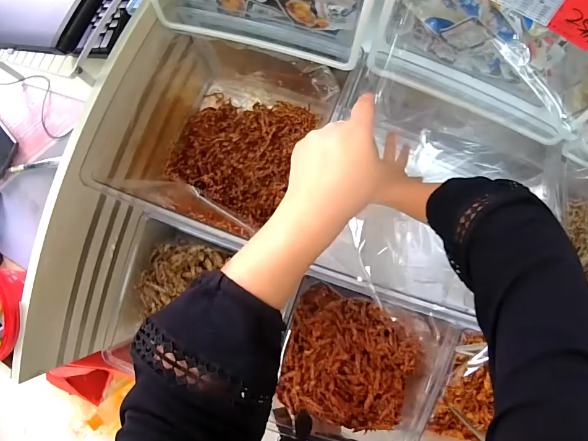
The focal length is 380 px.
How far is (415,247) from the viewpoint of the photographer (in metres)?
0.545

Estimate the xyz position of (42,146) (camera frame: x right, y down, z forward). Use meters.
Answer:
(-0.411, -0.120, 0.515)

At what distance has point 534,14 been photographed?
27.4 cm

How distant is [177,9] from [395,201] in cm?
43.1

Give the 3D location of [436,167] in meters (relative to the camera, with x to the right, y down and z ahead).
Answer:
(0.239, -0.090, 0.611)

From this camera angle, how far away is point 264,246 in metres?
0.266

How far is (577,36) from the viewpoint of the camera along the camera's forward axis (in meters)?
0.265

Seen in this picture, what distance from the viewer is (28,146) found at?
0.518 meters

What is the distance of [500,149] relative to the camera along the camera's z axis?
0.522 m

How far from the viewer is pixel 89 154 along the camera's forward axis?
0.442 meters

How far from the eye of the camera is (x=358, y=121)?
293 mm

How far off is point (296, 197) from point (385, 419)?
1.825ft

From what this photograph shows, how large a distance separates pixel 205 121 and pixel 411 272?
44.0cm

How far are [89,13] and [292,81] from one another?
0.346m

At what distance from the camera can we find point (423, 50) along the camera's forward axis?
470mm

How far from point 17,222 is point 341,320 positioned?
0.597m

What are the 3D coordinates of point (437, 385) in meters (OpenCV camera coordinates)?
(0.256, 0.302, 0.613)

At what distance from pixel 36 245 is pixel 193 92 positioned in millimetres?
399
